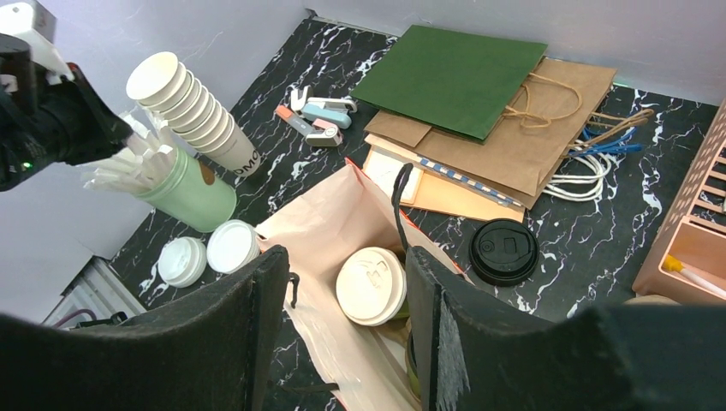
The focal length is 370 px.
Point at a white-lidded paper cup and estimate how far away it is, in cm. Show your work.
Position in the image: (182, 259)
Edge pixels: (181, 237), (181, 287)
Size in the image = 287 - 237 = 50 px
True size: about 8.9 cm
Depth = focal length * true size / size in the image = 370 * 8.9 / 50 = 65.9 cm
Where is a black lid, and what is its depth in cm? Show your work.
Position in the image: (502, 247)
Edge pixels: (470, 252), (538, 252)
Size in the image = 538 - 470 = 68 px
True size: about 8.4 cm
Depth = focal length * true size / size in the image = 370 * 8.4 / 68 = 45.7 cm
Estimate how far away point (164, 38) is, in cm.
69.2
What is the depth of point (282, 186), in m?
0.690
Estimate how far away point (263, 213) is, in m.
0.676
